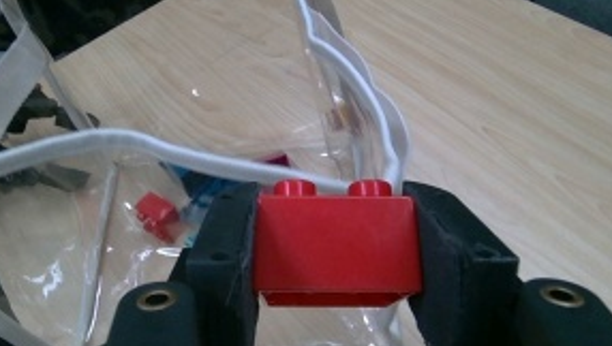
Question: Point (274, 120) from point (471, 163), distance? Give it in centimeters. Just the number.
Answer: 18.9

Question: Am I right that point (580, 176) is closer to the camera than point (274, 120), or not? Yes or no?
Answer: Yes.

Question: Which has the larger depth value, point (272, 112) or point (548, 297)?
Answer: point (272, 112)

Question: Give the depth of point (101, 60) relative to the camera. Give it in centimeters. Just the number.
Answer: 55.3

